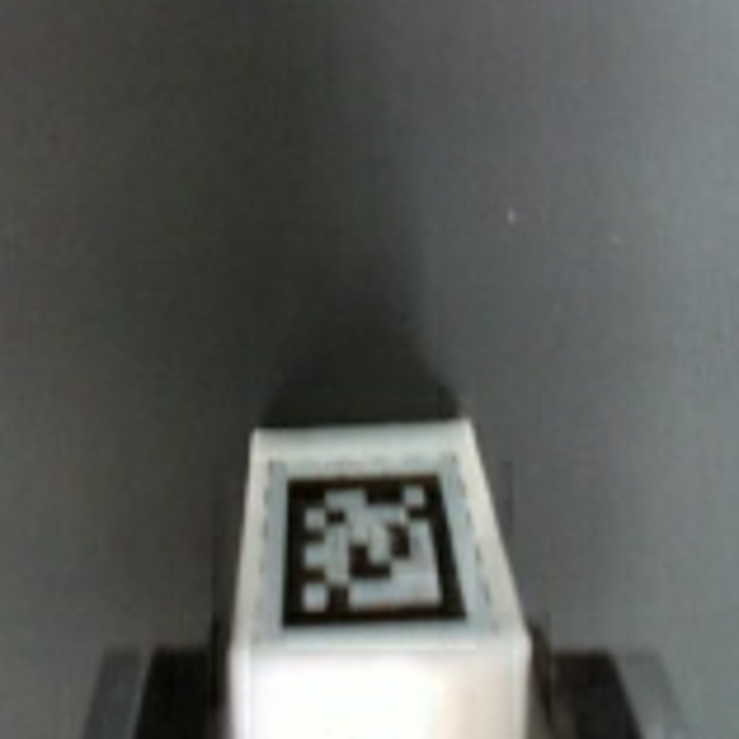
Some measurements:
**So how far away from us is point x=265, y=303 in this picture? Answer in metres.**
That's 0.10 m.

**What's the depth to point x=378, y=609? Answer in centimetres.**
Estimated at 7 cm.

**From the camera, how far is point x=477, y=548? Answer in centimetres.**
It's roughly 8 cm from the lens.

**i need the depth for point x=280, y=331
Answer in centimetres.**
Maybe 10 cm.

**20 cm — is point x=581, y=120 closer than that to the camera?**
yes

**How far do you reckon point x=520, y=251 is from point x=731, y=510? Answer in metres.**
I'd say 0.04 m.

